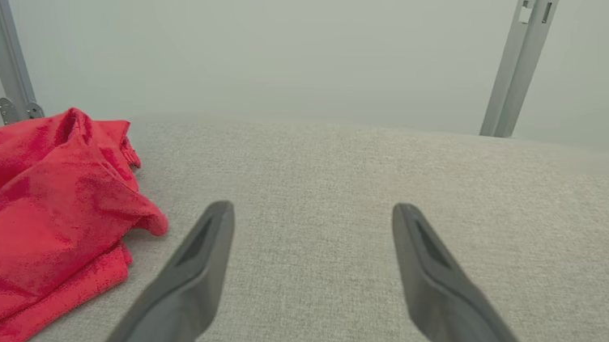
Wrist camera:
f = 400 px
Input: If I'm looking through this camera, how far away is the spot at (278, 192)?
Output: 13.6 inches
Input: What's the depth to the spot at (75, 238)?
Output: 9.0 inches
Input: Which has the larger depth value, the spot at (596, 26) or the spot at (491, 231)?
Output: the spot at (596, 26)
Input: In terms of distance from the camera, does the spot at (121, 275) exceed the spot at (435, 318)? Return a boolean.
Output: true
Input: camera to the spot at (242, 177) distance pls
Output: 14.4 inches
Input: How far apart are the spot at (121, 275) and the spot at (242, 177) in real space, point to point?
Output: 5.8 inches
Input: How far is the spot at (435, 318) from the spot at (596, 26)?
Output: 33.5 inches
